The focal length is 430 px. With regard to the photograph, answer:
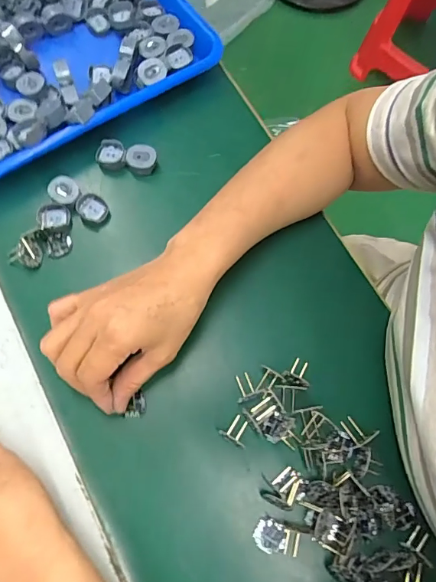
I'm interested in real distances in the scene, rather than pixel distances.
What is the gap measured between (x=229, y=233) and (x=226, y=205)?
0.025 metres

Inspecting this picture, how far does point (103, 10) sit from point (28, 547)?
495mm

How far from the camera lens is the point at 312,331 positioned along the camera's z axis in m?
0.385

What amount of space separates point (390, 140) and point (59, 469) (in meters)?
0.365

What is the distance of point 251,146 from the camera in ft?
1.453

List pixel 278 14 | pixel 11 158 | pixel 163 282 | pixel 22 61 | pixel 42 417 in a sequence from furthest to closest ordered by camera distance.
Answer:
1. pixel 278 14
2. pixel 22 61
3. pixel 11 158
4. pixel 42 417
5. pixel 163 282

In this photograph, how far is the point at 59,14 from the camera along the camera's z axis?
17.46 inches

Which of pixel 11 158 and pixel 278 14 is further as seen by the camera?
pixel 278 14

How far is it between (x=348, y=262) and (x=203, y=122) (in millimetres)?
205

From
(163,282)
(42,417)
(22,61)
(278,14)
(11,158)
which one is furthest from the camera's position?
(278,14)

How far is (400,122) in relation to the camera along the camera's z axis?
33.5 cm

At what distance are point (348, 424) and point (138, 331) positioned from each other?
191 mm

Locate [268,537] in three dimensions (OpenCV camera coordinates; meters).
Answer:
(0.038, 0.187, 0.330)

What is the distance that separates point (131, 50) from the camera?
44.0 cm

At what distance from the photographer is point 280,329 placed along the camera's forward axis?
1.255ft

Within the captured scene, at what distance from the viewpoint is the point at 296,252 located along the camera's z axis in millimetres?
399

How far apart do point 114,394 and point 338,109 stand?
0.311 metres

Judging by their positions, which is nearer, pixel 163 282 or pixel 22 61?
pixel 163 282

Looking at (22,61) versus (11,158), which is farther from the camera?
(22,61)

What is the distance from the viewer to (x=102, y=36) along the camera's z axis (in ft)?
1.520

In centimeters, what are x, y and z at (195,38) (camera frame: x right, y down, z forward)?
(-2.4, -26.3, 45.3)

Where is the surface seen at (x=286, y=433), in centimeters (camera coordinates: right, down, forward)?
(5.5, 11.5, 35.0)

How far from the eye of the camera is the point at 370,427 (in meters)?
0.356
